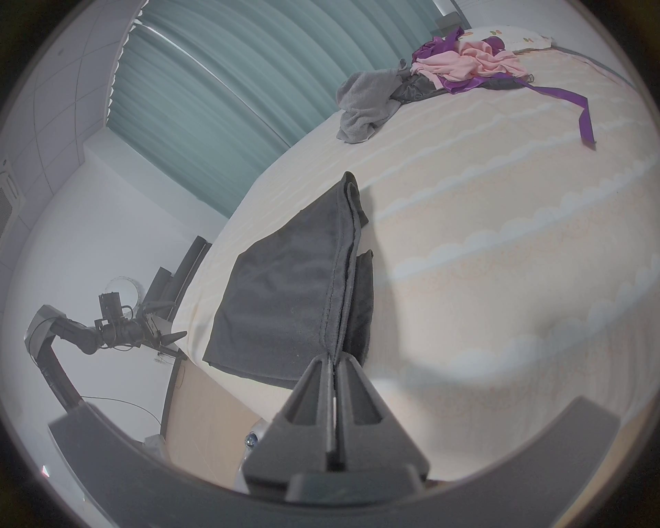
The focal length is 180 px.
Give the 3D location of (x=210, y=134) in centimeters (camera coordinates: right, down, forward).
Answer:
(-121.9, -133.0, 136.5)

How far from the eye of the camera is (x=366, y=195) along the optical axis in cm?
21.7

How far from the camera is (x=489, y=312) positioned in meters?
0.079

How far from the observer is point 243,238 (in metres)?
0.514

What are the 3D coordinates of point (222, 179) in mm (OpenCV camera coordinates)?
(-1300, -1030, 1845)

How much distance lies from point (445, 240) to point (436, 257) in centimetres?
1.6

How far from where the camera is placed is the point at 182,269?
6.259 ft

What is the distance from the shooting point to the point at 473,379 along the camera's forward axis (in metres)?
0.068

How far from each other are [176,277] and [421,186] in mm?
2645

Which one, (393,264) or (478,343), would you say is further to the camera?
(393,264)

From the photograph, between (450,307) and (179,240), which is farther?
(179,240)

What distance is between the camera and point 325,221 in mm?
203

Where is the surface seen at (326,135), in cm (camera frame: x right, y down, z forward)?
(-1.2, -51.2, 61.9)

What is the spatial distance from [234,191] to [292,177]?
1.940 metres

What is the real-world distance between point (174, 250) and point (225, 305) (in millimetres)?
2587

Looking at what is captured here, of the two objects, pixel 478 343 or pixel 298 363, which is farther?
pixel 298 363

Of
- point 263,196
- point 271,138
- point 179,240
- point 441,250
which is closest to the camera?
point 441,250

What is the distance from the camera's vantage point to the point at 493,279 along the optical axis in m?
0.086

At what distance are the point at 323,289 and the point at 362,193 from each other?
143 millimetres

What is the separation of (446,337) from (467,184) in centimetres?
13.4

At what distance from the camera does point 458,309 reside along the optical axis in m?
0.093

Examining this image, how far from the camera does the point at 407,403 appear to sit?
0.273 ft

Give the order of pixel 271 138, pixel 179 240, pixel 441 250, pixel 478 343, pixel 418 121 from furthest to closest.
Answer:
1. pixel 179 240
2. pixel 271 138
3. pixel 418 121
4. pixel 441 250
5. pixel 478 343
